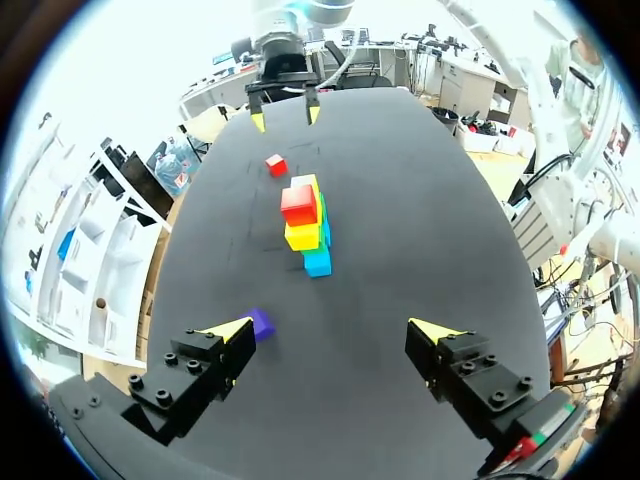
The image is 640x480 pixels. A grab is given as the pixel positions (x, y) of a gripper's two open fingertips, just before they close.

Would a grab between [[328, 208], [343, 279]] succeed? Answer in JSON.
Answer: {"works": false, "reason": "finger_hits_object"}

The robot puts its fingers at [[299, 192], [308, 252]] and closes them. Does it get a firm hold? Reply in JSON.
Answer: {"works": true}

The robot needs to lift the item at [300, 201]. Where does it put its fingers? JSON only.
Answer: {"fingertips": [[277, 228], [329, 219]]}

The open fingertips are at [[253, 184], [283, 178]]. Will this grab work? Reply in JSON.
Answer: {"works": false, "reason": "misses"}

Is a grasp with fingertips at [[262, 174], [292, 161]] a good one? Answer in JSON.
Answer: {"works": true}

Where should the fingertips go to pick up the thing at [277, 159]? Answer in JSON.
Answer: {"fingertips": [[265, 174], [288, 162]]}

